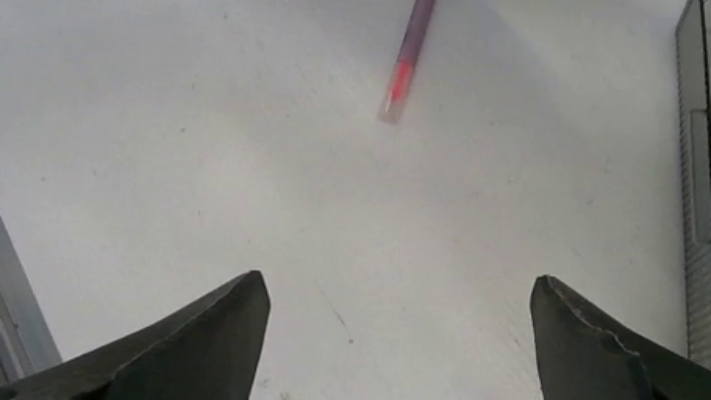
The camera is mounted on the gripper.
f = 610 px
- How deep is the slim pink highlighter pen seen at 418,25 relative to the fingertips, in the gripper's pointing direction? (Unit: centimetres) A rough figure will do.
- 27 cm along the approach axis.
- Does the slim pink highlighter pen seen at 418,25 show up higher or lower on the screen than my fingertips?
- In the 2D image, the slim pink highlighter pen seen at 418,25 appears higher than the fingertips.
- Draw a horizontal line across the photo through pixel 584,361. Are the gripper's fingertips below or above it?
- The gripper's fingertips appear above pixel 584,361 in the photo.
